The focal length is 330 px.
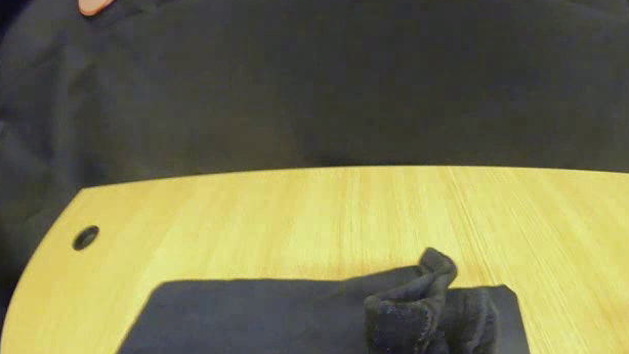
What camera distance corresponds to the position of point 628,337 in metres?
0.164

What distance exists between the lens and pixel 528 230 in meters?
0.335

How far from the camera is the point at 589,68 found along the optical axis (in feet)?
0.977

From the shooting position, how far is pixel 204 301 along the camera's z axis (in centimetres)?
29.6

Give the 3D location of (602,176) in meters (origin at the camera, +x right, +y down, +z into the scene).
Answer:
(0.475, -0.025, 0.397)

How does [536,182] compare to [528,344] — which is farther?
[536,182]

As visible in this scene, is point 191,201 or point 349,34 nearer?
point 349,34

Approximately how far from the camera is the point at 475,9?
30.7 centimetres

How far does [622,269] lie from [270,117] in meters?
0.526

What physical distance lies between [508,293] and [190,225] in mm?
433

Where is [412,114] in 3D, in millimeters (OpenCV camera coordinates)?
(127, -101, 429)

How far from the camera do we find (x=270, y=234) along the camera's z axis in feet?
1.355

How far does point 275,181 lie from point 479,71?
346 mm

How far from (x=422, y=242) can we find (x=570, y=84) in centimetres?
31.7

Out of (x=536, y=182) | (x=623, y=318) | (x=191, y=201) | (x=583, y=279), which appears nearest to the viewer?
(x=623, y=318)

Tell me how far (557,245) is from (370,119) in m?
0.312

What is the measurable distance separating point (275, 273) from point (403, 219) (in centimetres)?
17.4

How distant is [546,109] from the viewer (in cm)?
36.4

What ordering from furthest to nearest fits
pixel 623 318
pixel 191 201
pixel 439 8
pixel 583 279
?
pixel 191 201 → pixel 439 8 → pixel 583 279 → pixel 623 318

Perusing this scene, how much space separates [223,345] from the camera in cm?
24.8

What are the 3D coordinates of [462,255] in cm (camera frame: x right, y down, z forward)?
(16.0, 9.6, 32.0)

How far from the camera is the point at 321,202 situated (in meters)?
0.455

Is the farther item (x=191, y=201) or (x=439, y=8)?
(x=191, y=201)
